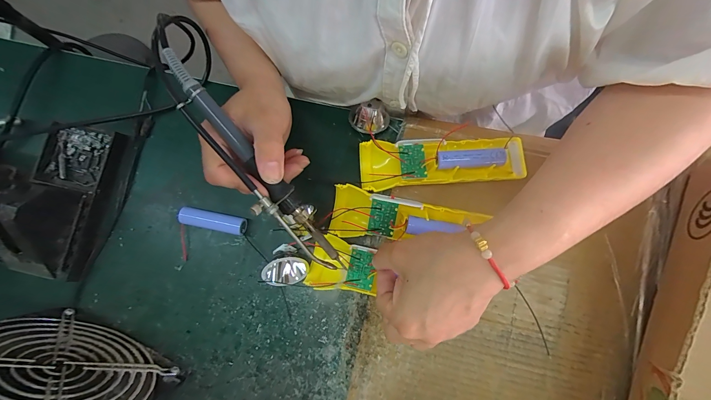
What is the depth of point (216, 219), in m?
0.295
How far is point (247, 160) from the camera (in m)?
0.220
